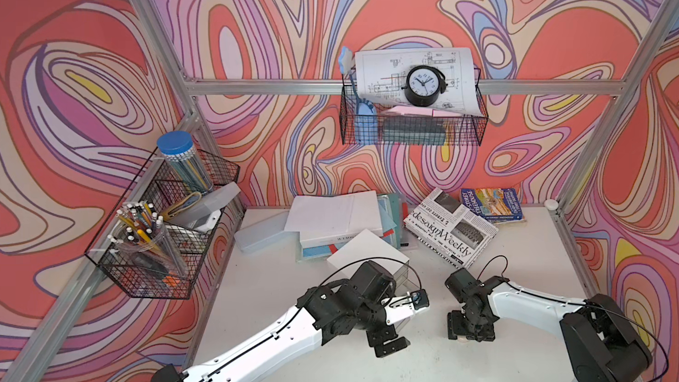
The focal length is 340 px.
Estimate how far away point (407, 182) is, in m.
1.195
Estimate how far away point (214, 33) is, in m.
0.825
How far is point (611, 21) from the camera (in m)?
0.810
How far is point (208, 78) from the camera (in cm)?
90.4
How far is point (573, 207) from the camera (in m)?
1.210
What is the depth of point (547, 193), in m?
1.244
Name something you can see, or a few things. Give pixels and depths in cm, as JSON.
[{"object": "clear cup with pens", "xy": [140, 230], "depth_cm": 57.1}, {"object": "blue book", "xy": [500, 204], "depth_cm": 116.5}, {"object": "black wire side basket", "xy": [154, 243], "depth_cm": 62.2}, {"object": "teal books stack", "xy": [394, 223], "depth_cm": 111.6}, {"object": "white open notebook", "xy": [317, 219], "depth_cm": 111.3}, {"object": "translucent plastic box", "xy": [261, 230], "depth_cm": 114.9}]
